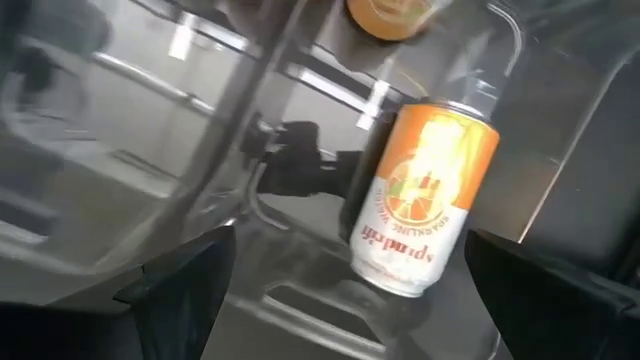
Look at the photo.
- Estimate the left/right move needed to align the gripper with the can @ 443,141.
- 6.4 cm right
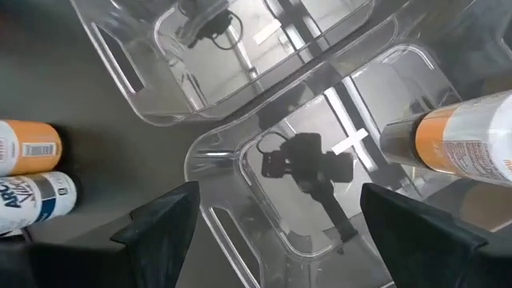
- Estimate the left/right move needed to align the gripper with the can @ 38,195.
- 25.4 cm left
